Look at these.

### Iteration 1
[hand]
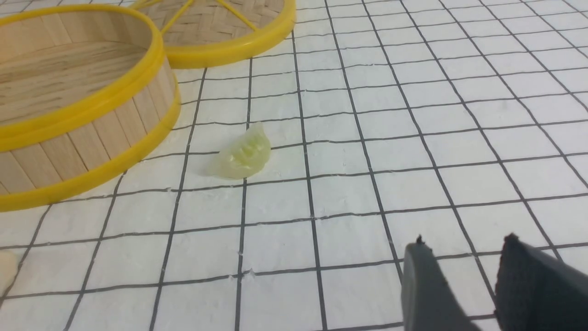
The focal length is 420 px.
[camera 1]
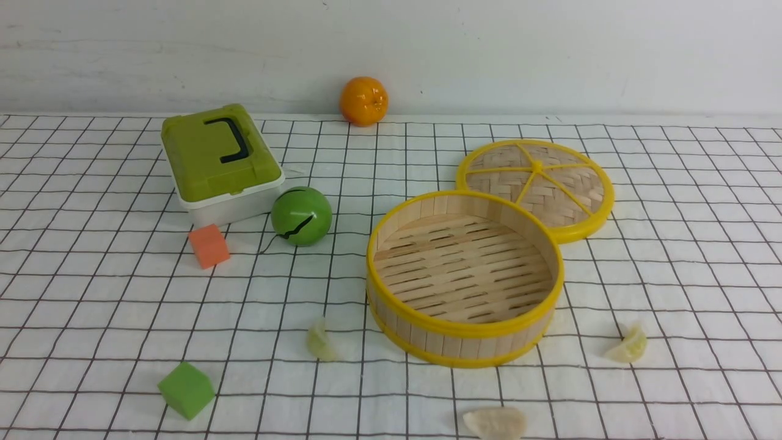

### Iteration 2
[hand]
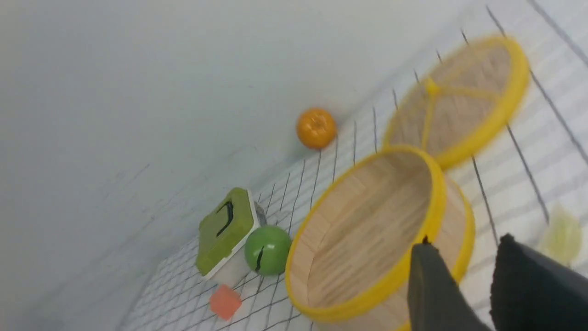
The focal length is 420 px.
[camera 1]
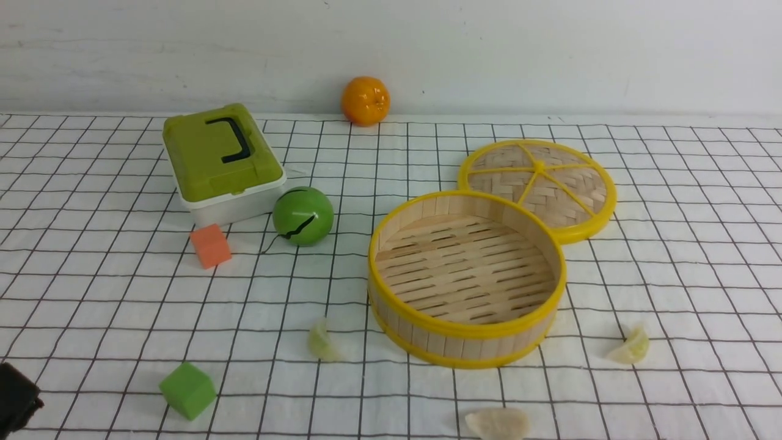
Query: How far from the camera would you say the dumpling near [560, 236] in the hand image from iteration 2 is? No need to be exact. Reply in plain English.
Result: Seen from the camera, the dumpling near [560, 236] in the hand image from iteration 2 lies at a depth of 345mm.
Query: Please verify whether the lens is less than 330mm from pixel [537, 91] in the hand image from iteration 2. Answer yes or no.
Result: No.
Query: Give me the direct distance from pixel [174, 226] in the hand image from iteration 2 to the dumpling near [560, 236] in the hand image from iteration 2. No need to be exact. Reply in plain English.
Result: The 3D distance between pixel [174, 226] in the hand image from iteration 2 and the dumpling near [560, 236] in the hand image from iteration 2 comes to 940mm.
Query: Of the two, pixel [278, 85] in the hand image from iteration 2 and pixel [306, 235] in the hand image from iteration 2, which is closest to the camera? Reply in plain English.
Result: Comparing pixel [278, 85] in the hand image from iteration 2 and pixel [306, 235] in the hand image from iteration 2, the smaller distance from the camera belongs to pixel [306, 235] in the hand image from iteration 2.
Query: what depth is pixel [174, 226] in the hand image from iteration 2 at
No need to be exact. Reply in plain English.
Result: The camera is separated from pixel [174, 226] in the hand image from iteration 2 by 1103mm.
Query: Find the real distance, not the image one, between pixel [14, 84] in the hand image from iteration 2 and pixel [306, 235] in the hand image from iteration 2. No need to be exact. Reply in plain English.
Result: The distance of pixel [14, 84] in the hand image from iteration 2 from pixel [306, 235] in the hand image from iteration 2 is about 720mm.
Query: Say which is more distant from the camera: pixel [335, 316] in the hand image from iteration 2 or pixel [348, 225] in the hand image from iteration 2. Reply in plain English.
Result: Of pixel [335, 316] in the hand image from iteration 2 and pixel [348, 225] in the hand image from iteration 2, the one sitting further away is pixel [348, 225] in the hand image from iteration 2.
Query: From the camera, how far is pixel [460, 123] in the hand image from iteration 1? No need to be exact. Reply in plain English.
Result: The distance between the lens and pixel [460, 123] in the hand image from iteration 1 is 351mm.
